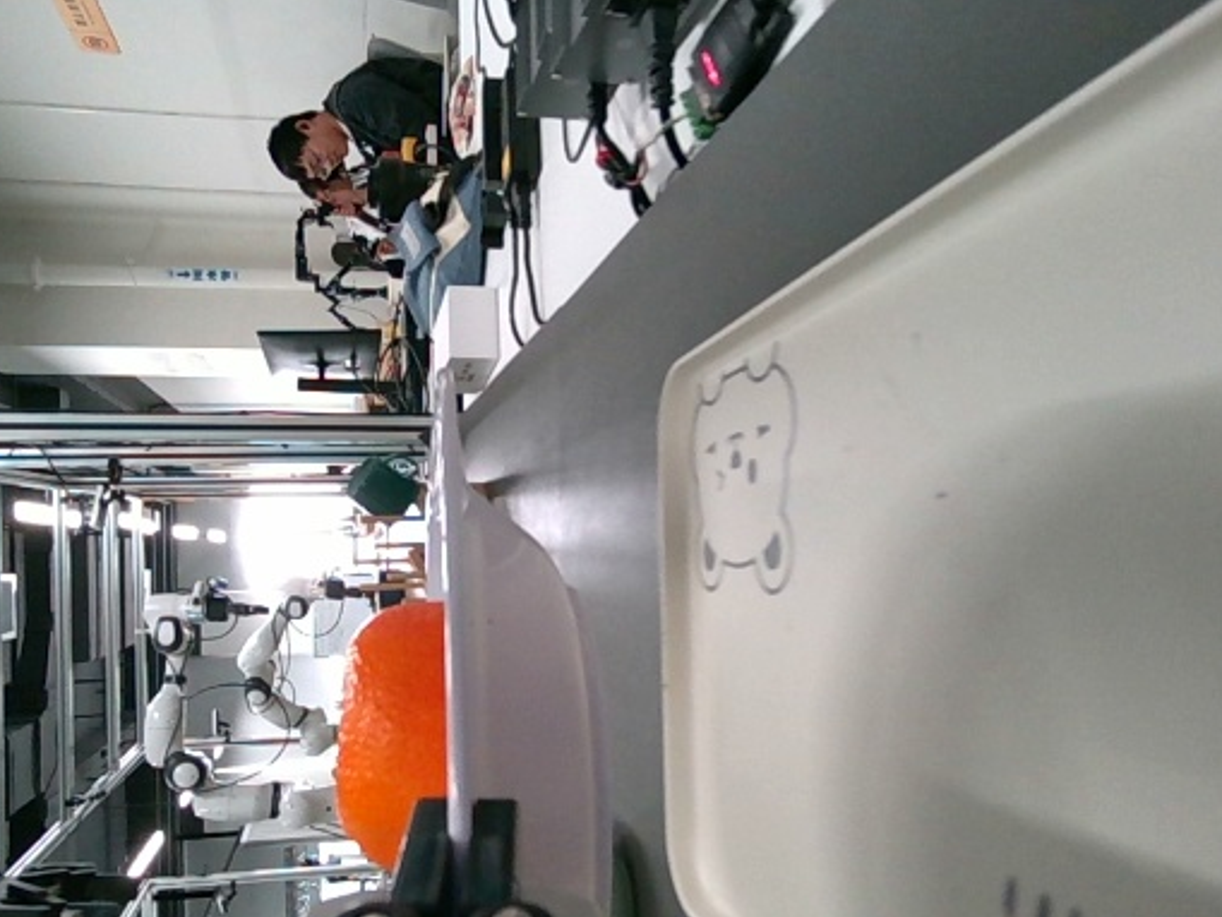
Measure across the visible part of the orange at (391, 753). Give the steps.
Real span ≈ 5.9 cm
Edge pixels: (391, 608), (391, 867)
Apparent span = 867 − 608 = 259 px
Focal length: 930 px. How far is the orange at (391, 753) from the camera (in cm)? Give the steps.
Depth = focal length × real span ÷ apparent span = 930 × 5.9 ÷ 259 = 21.2 cm
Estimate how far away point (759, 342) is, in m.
0.380
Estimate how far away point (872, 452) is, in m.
0.298
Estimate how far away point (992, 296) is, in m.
0.239
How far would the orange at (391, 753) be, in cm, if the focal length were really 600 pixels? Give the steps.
Depth = focal length × real span ÷ apparent span = 600 × 5.9 ÷ 259 = 13.7 cm
